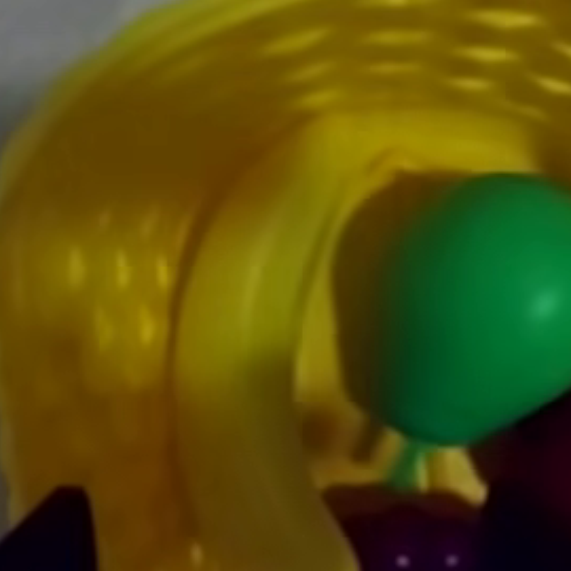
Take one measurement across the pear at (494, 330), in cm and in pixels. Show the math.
Real size ≈ 7.5 cm
Endpoints: (494, 176), (494, 432)
Size in the image = 432 − 176 = 256 px
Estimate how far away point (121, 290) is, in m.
0.226
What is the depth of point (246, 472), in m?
0.242
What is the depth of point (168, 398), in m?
0.247
